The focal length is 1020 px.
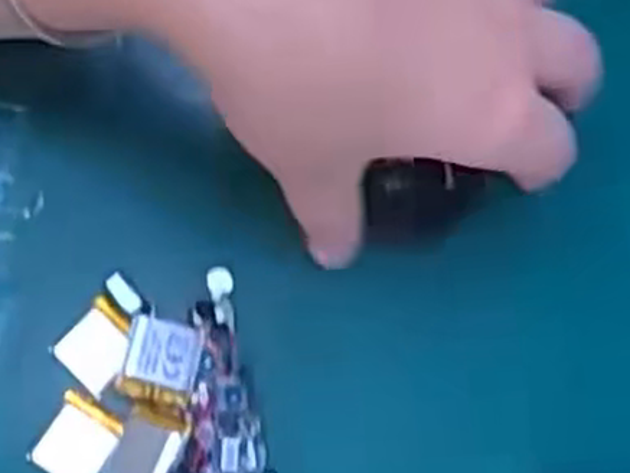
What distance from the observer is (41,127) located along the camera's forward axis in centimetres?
31.7

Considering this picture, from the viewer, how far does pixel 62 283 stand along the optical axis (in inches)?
11.89

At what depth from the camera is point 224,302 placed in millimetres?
306

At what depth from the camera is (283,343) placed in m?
0.33

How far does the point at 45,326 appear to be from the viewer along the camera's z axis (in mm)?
297

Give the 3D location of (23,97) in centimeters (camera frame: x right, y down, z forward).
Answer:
(-9.3, -4.4, 31.6)

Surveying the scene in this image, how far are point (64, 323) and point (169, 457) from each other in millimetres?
52

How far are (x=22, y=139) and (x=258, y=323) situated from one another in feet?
0.31

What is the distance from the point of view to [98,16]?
0.790ft

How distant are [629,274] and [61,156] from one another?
0.598 ft

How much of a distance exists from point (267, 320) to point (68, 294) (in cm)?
6.3

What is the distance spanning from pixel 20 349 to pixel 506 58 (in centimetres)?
15.9

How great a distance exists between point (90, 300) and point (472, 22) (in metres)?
0.14

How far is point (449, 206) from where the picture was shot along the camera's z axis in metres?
0.33

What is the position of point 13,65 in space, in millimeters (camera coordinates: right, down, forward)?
(-97, -55, 319)

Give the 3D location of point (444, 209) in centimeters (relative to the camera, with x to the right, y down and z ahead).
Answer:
(4.1, -0.9, 33.3)

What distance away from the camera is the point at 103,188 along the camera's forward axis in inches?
12.49

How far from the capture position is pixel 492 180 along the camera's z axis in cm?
33.3
